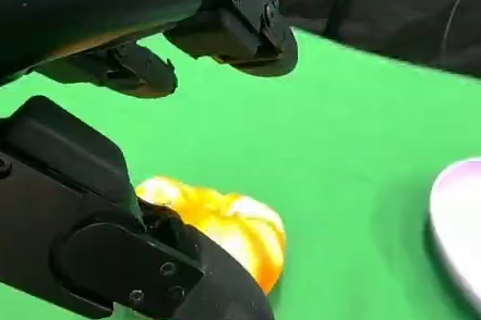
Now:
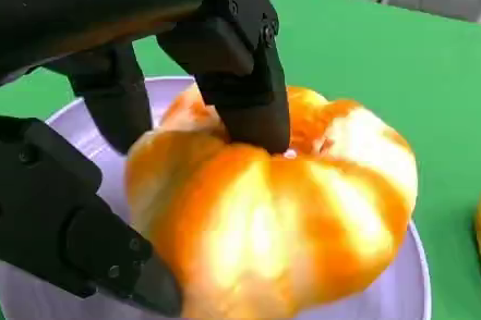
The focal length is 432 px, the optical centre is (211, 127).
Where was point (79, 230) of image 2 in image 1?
on the gripper
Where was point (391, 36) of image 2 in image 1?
out of view
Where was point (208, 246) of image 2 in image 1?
out of view
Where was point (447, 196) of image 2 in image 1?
out of view
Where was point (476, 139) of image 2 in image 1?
out of view
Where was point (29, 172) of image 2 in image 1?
on the gripper
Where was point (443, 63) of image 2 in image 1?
out of view
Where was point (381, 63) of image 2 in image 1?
out of view
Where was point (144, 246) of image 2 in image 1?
on the gripper
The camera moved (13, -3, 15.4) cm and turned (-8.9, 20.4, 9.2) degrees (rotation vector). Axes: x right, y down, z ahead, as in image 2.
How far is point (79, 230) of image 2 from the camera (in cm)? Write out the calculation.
In image 1: it moves with the camera, so can't triangulate
Depth by eye: about 9.0 cm
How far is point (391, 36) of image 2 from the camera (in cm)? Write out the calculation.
In image 1: out of view, so can't triangulate
Depth by eye: about 44.3 cm
